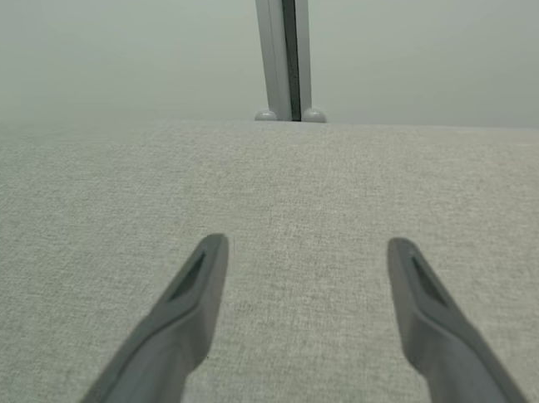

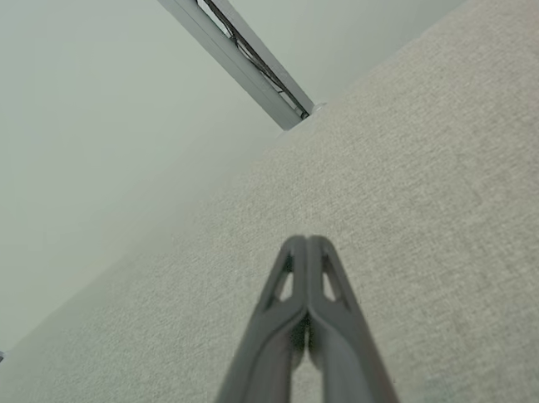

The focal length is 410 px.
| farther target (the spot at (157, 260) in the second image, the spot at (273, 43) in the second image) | the spot at (273, 43) in the second image |
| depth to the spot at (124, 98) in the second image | 699mm |
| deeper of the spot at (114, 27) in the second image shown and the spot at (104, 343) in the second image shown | the spot at (114, 27) in the second image shown |
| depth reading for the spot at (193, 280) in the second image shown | 320mm |
